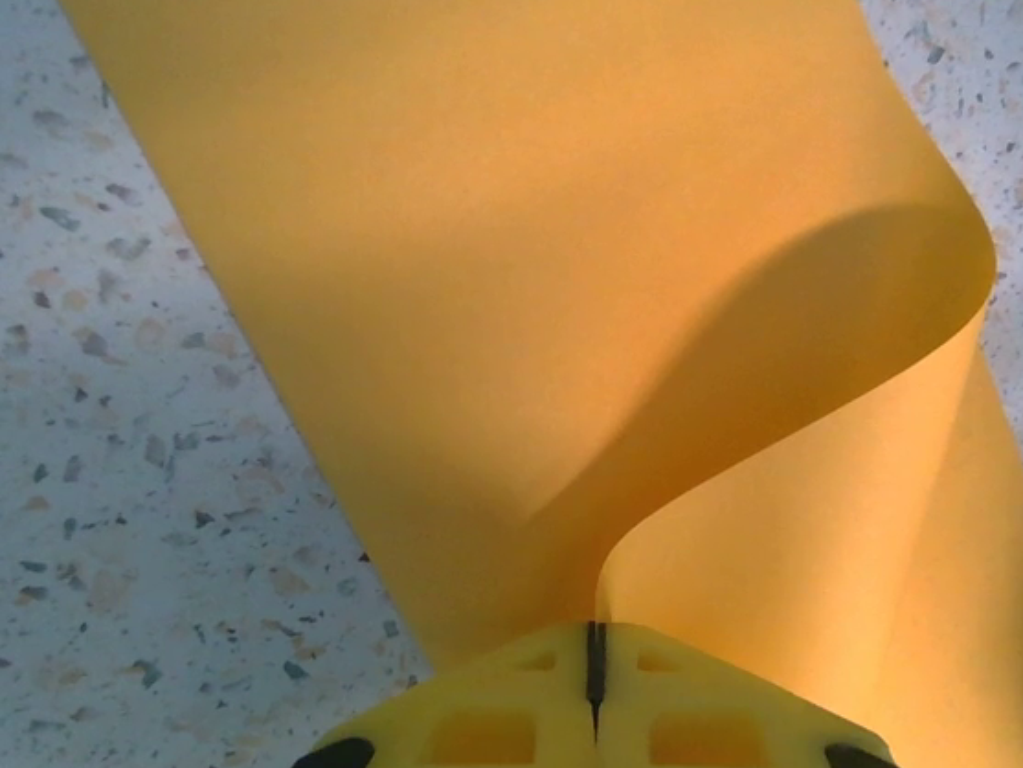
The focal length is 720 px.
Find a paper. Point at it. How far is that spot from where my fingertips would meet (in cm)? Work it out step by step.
Where the fingertips would meet: pixel (597, 664), depth: about 9.3 cm
Paper: pixel (597, 256), depth: about 9.8 cm
Forward = object depth - fingertip depth = 9.8 - 9.3 = 0.5 cm
Right of the fingertips: about 0.0 cm
Down from the fingertips: about -5.4 cm
Straight-line distance = sqrt(forward^2 + right^2 + down^2) = sqrt(0.5^2 + 0.0^2 + (-5.4)^2) = 5.4 cm
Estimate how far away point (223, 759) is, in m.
0.091
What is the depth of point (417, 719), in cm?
6.6
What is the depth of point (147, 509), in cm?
8.6
